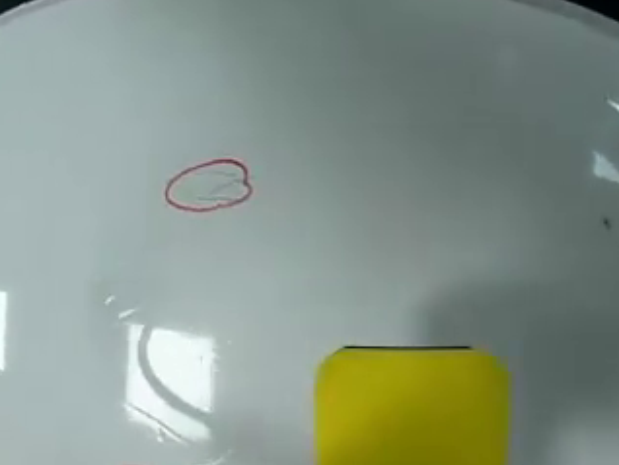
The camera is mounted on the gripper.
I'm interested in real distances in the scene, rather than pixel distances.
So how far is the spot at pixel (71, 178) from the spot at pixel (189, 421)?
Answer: About 15.2 centimetres apart.
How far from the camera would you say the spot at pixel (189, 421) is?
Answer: I'd say 17.5 centimetres.
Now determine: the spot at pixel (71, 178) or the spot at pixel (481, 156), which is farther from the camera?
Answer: It's the spot at pixel (71, 178).
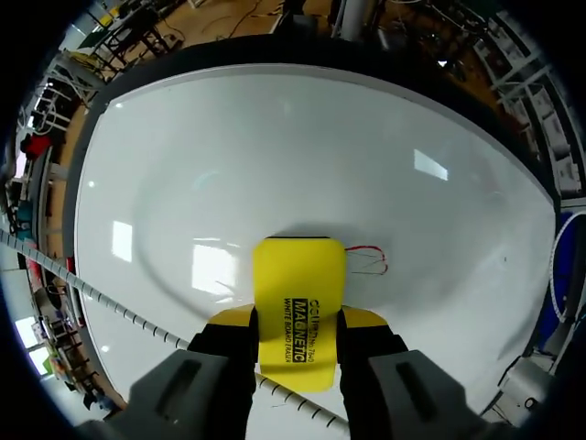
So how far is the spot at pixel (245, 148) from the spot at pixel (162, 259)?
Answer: About 11.2 centimetres apart.
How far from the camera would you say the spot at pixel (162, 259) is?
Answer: I'd say 13.0 centimetres.
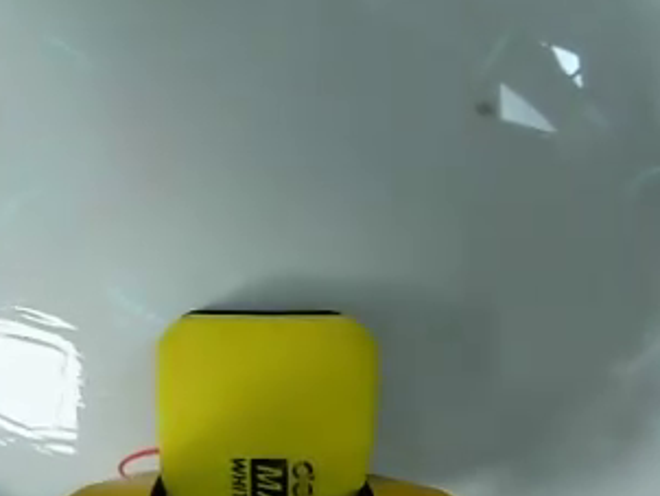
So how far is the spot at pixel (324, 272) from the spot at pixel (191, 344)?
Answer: About 4.7 centimetres apart.
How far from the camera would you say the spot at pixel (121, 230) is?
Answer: I'd say 12.0 centimetres.
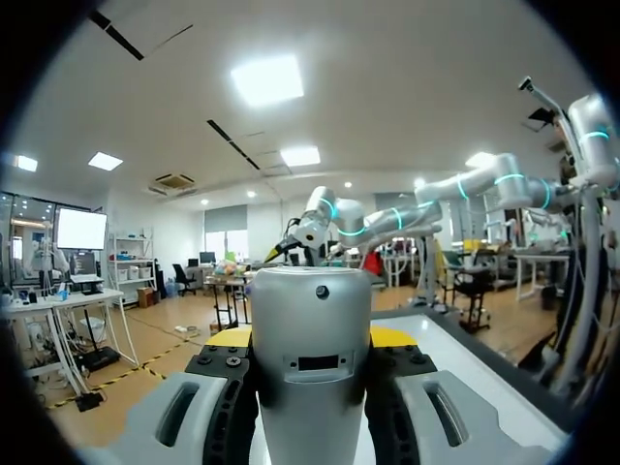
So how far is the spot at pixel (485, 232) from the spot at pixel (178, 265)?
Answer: About 768.1 centimetres apart.
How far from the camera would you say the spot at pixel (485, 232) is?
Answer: I'd say 369.5 centimetres.
